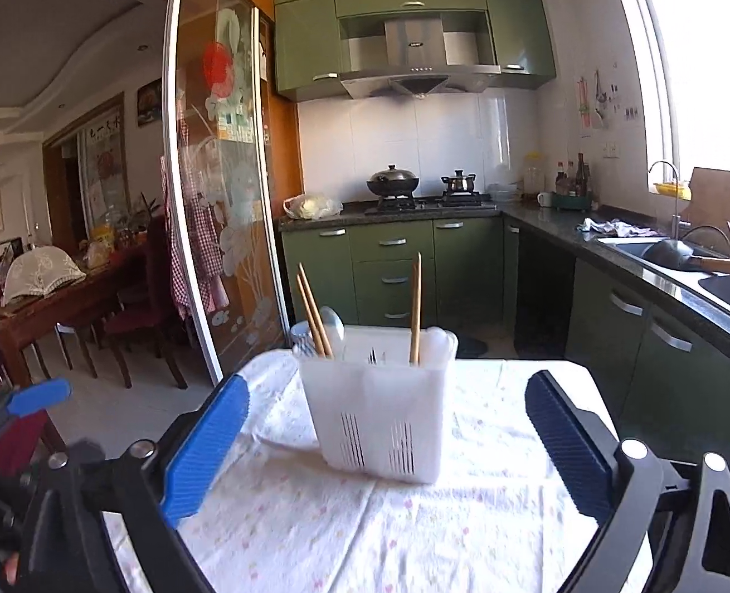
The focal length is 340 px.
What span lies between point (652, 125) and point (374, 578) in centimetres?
171.4

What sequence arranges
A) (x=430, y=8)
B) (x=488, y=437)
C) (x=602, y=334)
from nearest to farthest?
(x=488, y=437)
(x=602, y=334)
(x=430, y=8)

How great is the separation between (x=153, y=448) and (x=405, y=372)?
0.701 ft

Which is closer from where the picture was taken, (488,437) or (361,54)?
(488,437)

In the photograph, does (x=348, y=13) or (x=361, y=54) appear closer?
(x=348, y=13)

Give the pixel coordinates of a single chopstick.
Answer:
(415, 308)

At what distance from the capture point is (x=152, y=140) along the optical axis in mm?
2343

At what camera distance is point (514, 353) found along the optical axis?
1.752 meters

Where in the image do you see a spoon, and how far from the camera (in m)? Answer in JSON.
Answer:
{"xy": [334, 327], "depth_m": 0.345}

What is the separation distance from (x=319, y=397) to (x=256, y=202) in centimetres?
158.4

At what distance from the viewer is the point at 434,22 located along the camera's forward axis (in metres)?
1.571

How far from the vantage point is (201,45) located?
102.6 cm

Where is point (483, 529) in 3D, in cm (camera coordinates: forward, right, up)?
(25.0, 10.5, -21.7)

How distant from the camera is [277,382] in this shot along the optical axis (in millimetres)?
536

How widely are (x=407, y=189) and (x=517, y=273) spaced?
0.821 m

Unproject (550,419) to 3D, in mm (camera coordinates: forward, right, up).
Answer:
(91, 57, -39)

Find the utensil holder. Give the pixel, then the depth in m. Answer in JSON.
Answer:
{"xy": [380, 406], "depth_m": 0.288}

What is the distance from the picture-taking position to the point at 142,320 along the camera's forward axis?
64.59 inches

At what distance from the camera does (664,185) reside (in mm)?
936

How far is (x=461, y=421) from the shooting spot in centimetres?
40.5
